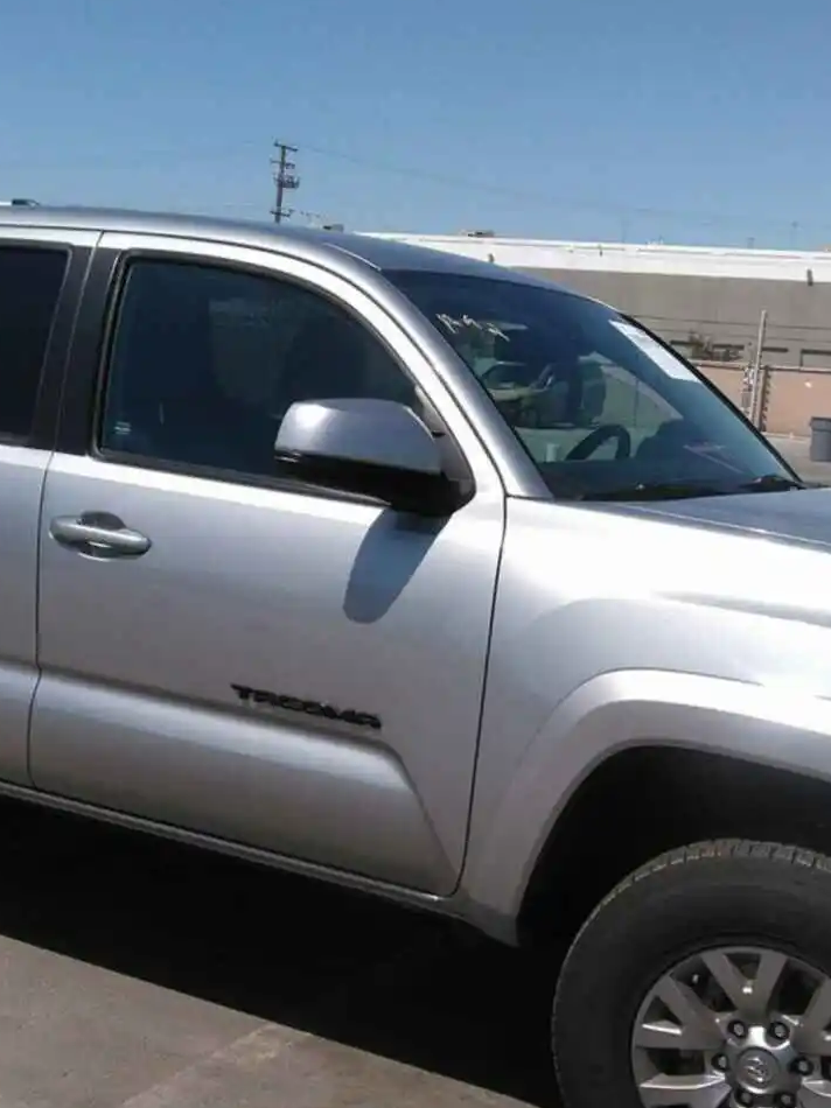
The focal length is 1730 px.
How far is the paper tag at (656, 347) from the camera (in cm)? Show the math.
Endpoints: (615, 315), (691, 382)
True span ~ 28.9 cm
Span in the image = sqrt((691 - 615)**2 + (382 - 315)**2) = 101 px
Distance from the camera = focal length * true span / span in the image = 1730 * 28.9 / 101 = 495.0 cm
